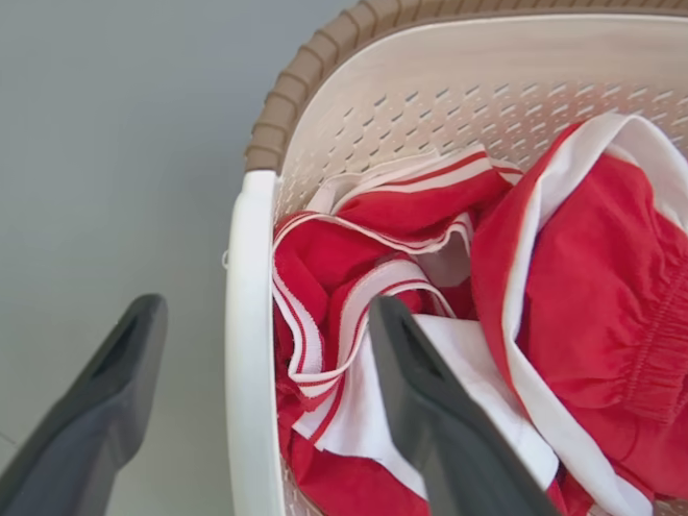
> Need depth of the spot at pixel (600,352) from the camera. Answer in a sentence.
The distance between the lens and the spot at pixel (600,352) is 18.3 cm.
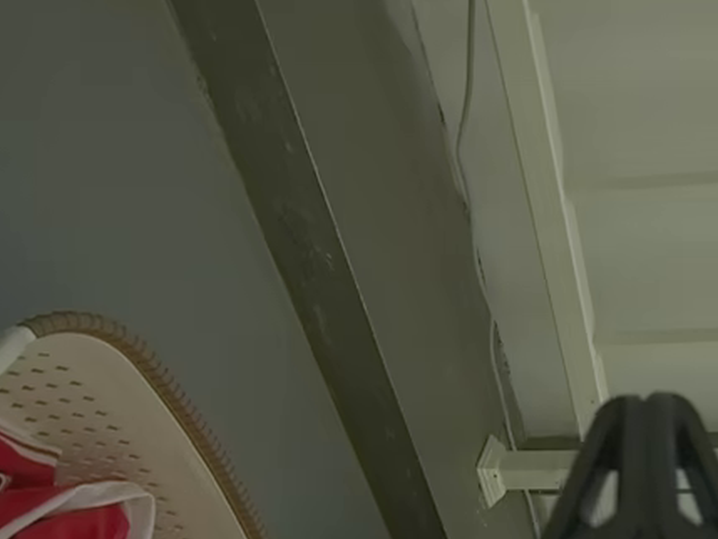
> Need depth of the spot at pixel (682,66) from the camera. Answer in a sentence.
The distance between the lens and the spot at pixel (682,66) is 96.6 cm.
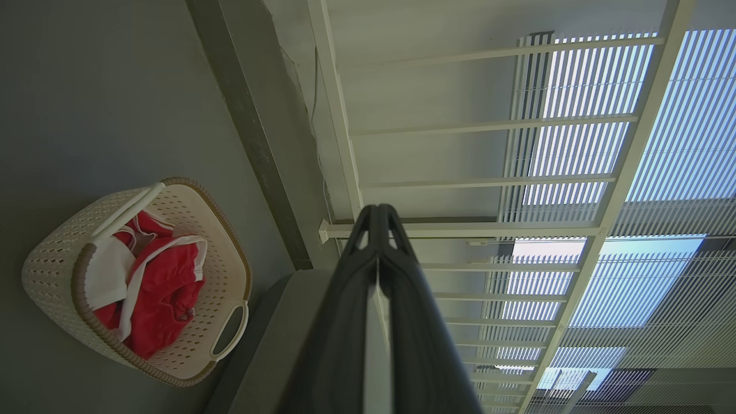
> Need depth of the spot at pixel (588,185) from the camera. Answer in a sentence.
The distance between the lens and the spot at pixel (588,185) is 94.3 cm.
